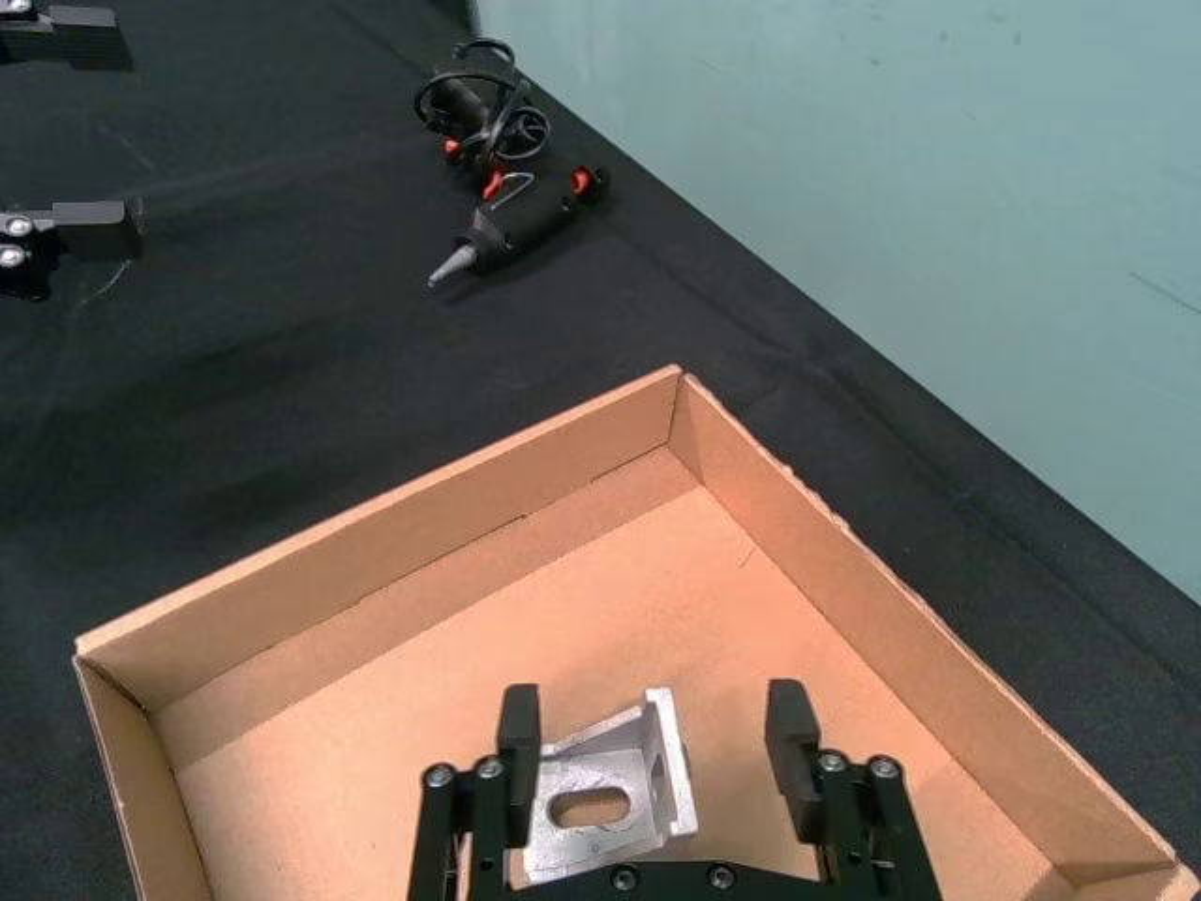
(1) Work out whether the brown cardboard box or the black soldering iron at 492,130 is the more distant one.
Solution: The black soldering iron is farther.
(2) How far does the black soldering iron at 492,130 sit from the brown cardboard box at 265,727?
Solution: I'd say 0.284 m.
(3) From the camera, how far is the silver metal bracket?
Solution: The camera is 0.210 m from the silver metal bracket.
